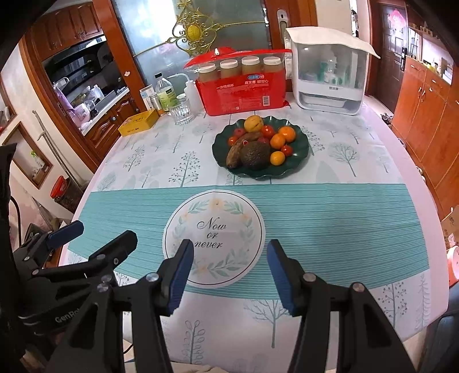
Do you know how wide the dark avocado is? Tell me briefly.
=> I'd say 6.5 cm.
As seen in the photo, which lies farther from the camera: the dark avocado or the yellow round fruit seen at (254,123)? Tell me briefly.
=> It's the yellow round fruit.
